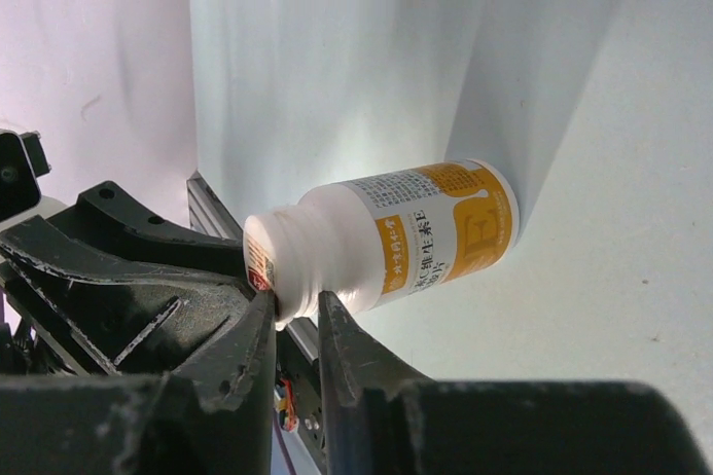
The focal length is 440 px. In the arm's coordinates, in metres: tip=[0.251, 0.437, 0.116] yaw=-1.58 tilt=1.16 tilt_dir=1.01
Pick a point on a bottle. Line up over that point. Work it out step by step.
Bottle: at (386, 233)
Going straight down, the gripper lands at: (302, 298)
Offset right in the image ~ 0.001 m
Offset up in the image ~ 0.018 m
Image right, in the arm's axes = (cos(yaw), sin(yaw)) = (cos(-1.58), sin(-1.58)) = (-0.009, -1.000)
Image up, in the arm's axes = (-sin(yaw), cos(yaw)) = (1.000, -0.009)
Move = offset right * image right + offset up * image up = 0.001 * (-0.009, -1.000) + 0.018 * (1.000, -0.009) = (0.018, -0.001) m
Target = tip + move = (0.251, 0.437) + (0.018, -0.001) = (0.269, 0.436) m
Length of the move = sqrt(0.018**2 + (-0.001)**2) = 0.018 m
Lined up before the move (within 0.02 m)? 0.018 < 0.02, so yes
